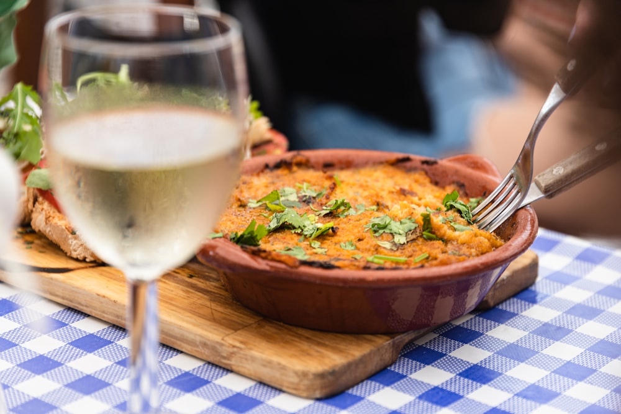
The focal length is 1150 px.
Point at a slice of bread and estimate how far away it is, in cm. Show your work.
Location: (55, 226)
Edges: (25, 197), (100, 261)
Apparent size = sqrt((100 - 25)^2 + (261 - 197)^2) = 99 px
Real size: about 5.4 cm
Depth = focal length * real size / apparent size = 1150 * 5.4 / 99 = 62.7 cm
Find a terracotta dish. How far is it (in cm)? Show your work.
Location: (371, 286)
Edges: (227, 288), (535, 234)
Apparent size = sqrt((535 - 227)^2 + (288 - 234)^2) = 313 px
Real size: about 14.9 cm
Depth = focal length * real size / apparent size = 1150 * 14.9 / 313 = 54.7 cm
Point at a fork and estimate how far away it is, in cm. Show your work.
Location: (524, 161)
Edges: (484, 229), (581, 59)
Apparent size = sqrt((581 - 484)^2 + (229 - 59)^2) = 196 px
Real size: about 10.0 cm
Depth = focal length * real size / apparent size = 1150 * 10.0 / 196 = 58.7 cm
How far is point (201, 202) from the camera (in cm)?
42.6
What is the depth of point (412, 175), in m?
0.662
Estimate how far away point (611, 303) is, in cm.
62.3
